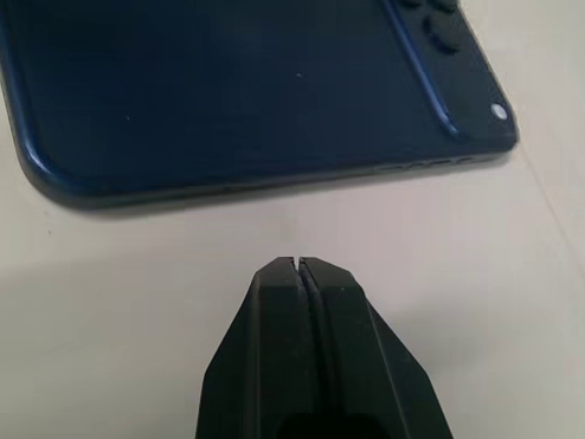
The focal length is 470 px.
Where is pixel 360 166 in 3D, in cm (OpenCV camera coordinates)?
(2.0, -1.6, 14.5)

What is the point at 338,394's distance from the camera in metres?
0.059

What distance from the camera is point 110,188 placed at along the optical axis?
0.103 m

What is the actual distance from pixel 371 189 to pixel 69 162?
93mm

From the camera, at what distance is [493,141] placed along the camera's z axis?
0.185 m

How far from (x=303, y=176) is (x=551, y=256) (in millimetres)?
119

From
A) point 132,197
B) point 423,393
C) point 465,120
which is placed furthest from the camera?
point 465,120

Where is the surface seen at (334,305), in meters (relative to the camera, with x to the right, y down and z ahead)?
(0.006, 0.013, 0.071)

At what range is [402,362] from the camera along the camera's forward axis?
66mm

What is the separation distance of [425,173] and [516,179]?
0.173 ft

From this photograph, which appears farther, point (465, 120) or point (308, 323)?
point (465, 120)

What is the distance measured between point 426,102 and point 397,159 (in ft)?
0.098

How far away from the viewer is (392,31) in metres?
0.188

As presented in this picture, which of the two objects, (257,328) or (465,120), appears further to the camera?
(465,120)

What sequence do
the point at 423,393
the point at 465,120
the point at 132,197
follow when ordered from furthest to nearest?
1. the point at 465,120
2. the point at 132,197
3. the point at 423,393

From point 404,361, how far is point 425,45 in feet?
0.491

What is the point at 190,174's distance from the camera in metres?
0.115

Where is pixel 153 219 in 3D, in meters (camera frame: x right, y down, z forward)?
(-0.034, 0.000, 0.111)

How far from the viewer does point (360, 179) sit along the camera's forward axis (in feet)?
0.503

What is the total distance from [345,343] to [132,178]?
0.219 ft

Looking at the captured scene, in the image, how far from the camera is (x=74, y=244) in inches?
3.98

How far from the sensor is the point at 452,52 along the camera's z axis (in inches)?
7.48

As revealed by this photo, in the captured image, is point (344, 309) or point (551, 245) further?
point (551, 245)
